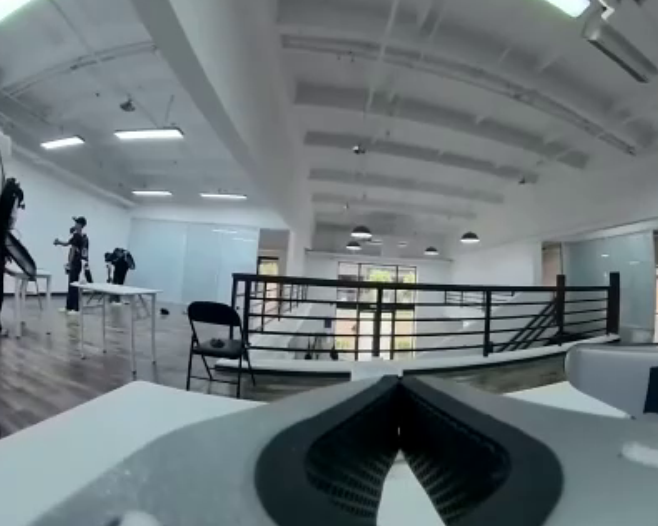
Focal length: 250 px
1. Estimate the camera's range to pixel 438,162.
4.403 meters
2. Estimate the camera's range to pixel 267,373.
2.670 meters
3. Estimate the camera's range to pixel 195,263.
6.038 meters
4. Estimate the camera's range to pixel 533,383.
1.871 meters
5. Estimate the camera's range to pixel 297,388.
2.308 meters
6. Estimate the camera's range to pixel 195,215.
5.882 meters
